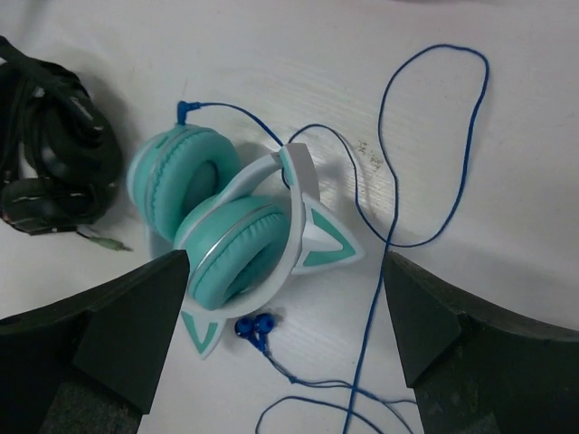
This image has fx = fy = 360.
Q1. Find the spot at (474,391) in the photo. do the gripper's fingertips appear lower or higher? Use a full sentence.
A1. The gripper's fingertips are higher in the photo.

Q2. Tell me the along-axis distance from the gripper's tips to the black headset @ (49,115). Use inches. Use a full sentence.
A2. Along the tool axis, the black headset @ (49,115) sits beyond the tool tip by 6.4 inches.

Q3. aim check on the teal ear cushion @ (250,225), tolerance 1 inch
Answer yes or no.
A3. No

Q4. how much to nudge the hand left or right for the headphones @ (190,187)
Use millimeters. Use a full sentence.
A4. The arm's lateral step to align the jaws with the headphones @ (190,187) is 69 millimeters left.

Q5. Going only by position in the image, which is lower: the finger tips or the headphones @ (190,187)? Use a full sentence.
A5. In the image, the finger tips appear lower than the headphones @ (190,187).

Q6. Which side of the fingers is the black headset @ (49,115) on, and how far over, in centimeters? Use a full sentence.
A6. Measured left/right from the fingertips, the black headset @ (49,115) sits 19.8 centimeters left.

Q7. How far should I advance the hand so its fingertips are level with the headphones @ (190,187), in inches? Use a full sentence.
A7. The remaining forward travel before the fingers are even with the headphones @ (190,187) is 3.5 inches.

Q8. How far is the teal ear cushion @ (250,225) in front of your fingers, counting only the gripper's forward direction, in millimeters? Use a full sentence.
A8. The forward offset of the teal ear cushion @ (250,225) from the gripper's fingertips along the gripper's pointing direction is 58 millimeters.

